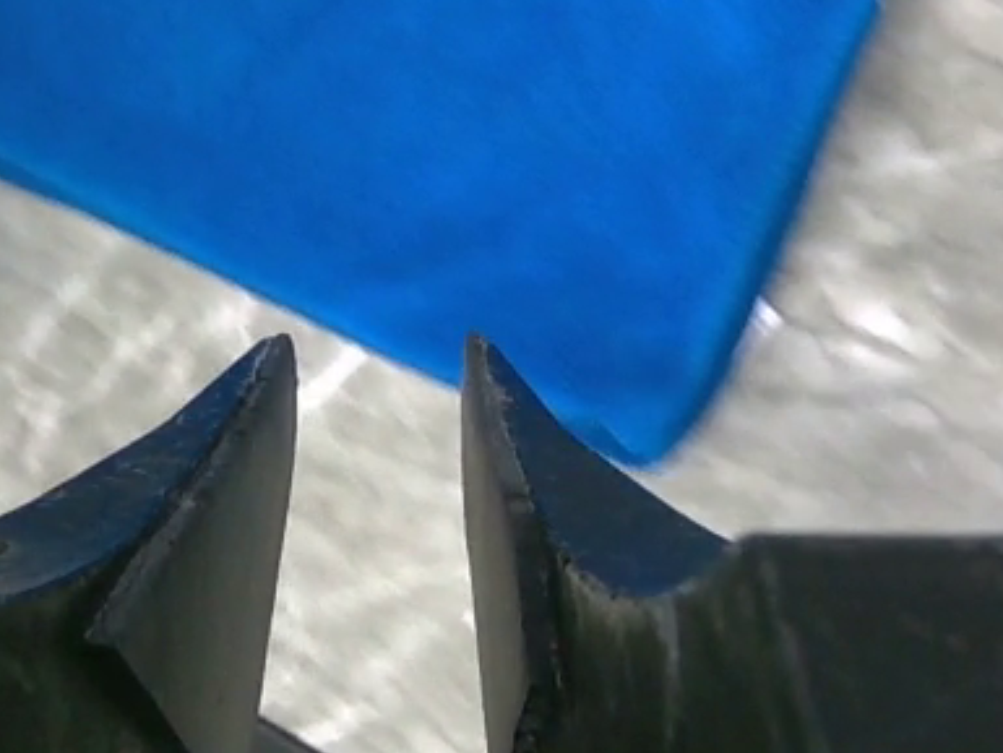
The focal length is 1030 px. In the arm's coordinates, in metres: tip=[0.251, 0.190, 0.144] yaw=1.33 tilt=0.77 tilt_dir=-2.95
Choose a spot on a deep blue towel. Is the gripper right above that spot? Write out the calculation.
Deep blue towel: at (438, 53)
Spot straight below the gripper: (578, 224)
Offset right in the picture ~ -0.038 m
Offset up in the picture ~ 0.043 m
Picture right, in the arm's axes = (cos(yaw), sin(yaw)) = (cos(1.33), sin(1.33)) = (0.238, 0.971)
Picture up, in the arm's axes = (-sin(yaw), cos(yaw)) = (-0.971, 0.238)
Move = offset right * picture right + offset up * picture up = -0.038 * (0.238, 0.971) + 0.043 * (-0.971, 0.238) = (-0.051, -0.027) m
Goal = tip + move = (0.251, 0.190) + (-0.051, -0.027) = (0.200, 0.163) m
Distance to move = sqrt((-0.051)**2 + (-0.027)**2) = 0.058 m
Lined up (within 0.02 m)? 0.058 >= 0.02, so no
